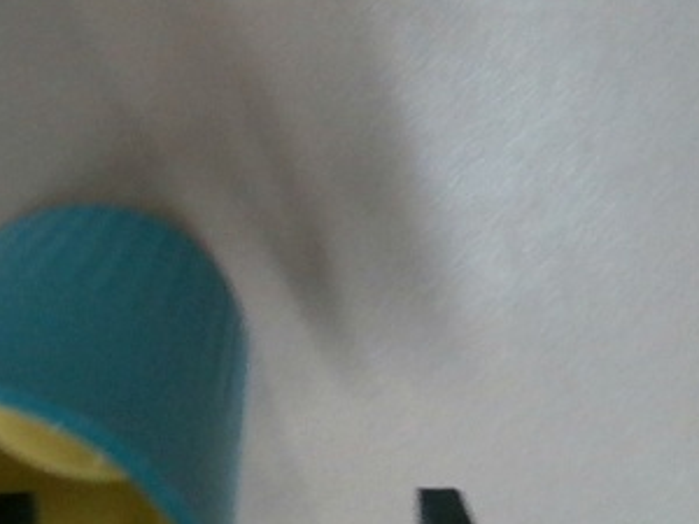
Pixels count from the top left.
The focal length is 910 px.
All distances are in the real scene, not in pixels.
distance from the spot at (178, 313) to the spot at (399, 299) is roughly 2.5 in
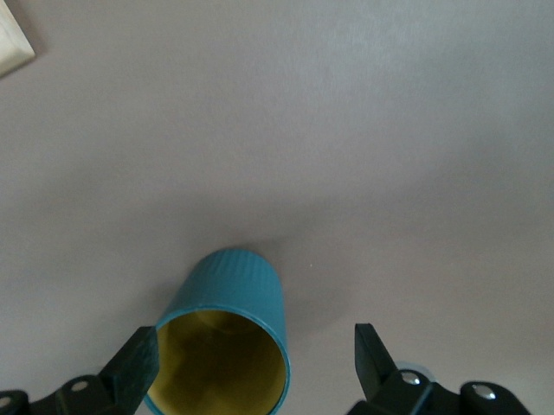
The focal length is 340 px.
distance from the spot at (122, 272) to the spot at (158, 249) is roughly 1.4 in
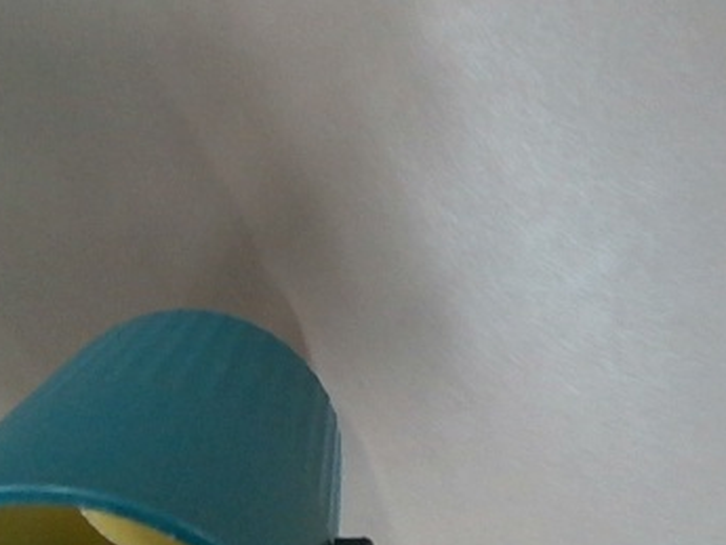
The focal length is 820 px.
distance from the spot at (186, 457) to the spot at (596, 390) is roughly 5.7 in
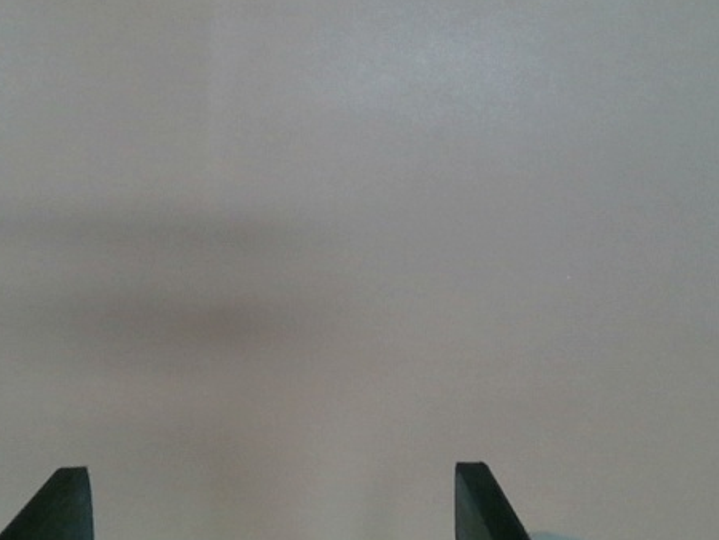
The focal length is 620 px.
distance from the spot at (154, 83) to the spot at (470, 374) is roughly 17.1 in
